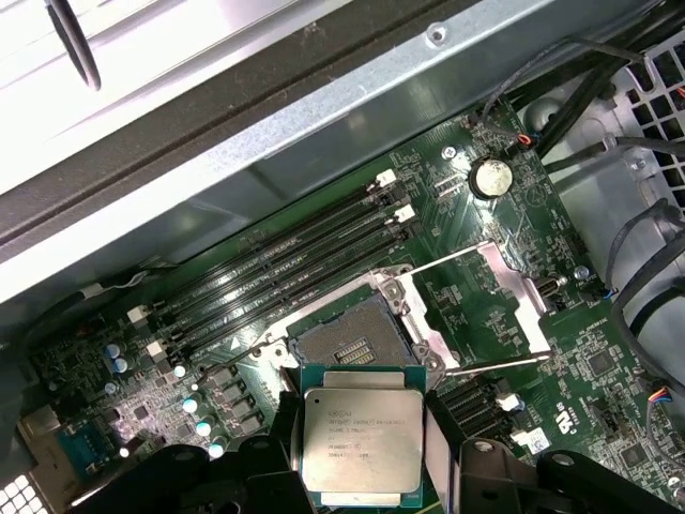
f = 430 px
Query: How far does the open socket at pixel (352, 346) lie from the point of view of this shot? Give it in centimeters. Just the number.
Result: 23.7
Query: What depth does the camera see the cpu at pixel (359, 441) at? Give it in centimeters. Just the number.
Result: 14.7
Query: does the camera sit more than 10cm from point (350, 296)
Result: yes
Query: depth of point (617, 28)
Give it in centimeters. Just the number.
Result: 22.5
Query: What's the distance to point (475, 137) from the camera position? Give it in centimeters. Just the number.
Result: 23.5
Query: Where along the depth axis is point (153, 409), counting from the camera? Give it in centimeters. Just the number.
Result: 24.1
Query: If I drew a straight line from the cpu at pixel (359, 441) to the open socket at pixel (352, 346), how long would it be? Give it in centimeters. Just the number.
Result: 9.1
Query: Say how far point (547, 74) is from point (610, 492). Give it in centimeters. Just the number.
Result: 23.5
